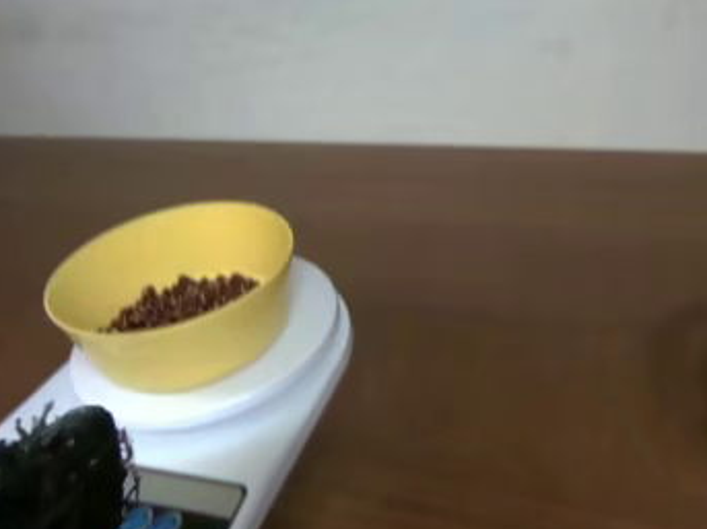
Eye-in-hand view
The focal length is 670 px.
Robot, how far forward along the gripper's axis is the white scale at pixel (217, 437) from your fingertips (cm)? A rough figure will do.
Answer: The forward offset of the white scale at pixel (217, 437) from the gripper's fingertips along the gripper's pointing direction is 16cm.
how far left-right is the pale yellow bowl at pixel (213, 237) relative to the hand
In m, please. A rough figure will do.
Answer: Seen from the wrist camera, the pale yellow bowl at pixel (213, 237) is offset from the fingertips by 0.14m left.
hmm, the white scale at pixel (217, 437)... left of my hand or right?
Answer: With the gripper as reference, the white scale at pixel (217, 437) sits to the left.
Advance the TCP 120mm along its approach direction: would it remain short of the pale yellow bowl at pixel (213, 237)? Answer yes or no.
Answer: Yes.
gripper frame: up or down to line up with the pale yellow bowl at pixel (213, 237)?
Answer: In the tool frame, pointing straight at the pale yellow bowl at pixel (213, 237) requires the gripper to move down.
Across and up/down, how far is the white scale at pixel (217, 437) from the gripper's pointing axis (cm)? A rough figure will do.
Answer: To center the white scale at pixel (217, 437) on the tool axis, the gripper moves 11cm left and 16cm down.
